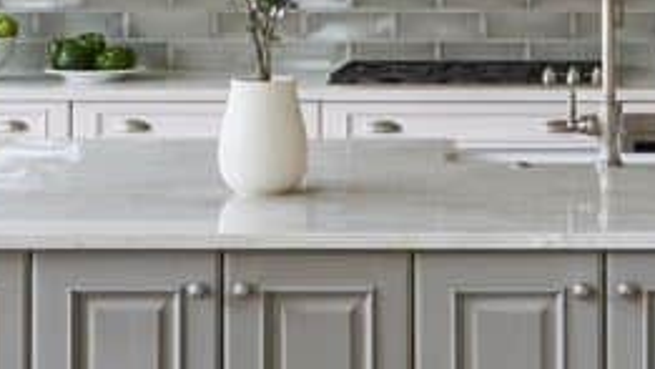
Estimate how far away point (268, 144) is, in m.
2.93
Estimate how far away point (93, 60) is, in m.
5.14
